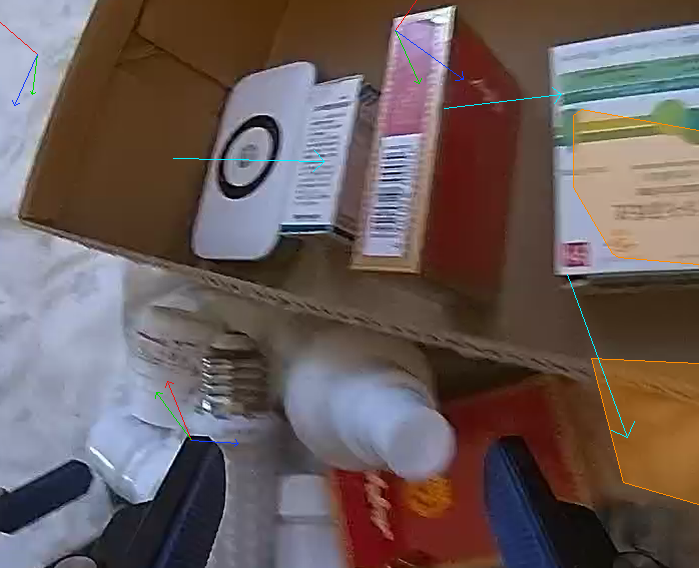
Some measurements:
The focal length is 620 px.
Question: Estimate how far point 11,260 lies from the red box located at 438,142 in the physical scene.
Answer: 0.407 metres

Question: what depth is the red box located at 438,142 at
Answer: 0.173 metres

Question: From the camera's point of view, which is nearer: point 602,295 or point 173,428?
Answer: point 602,295

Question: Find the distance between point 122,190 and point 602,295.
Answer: 0.205 metres

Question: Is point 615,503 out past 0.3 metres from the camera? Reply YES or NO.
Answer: NO

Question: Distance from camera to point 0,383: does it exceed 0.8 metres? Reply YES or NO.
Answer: NO

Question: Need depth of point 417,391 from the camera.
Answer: 0.123 metres

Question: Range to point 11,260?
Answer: 0.448 metres

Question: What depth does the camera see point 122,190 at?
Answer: 0.265 metres

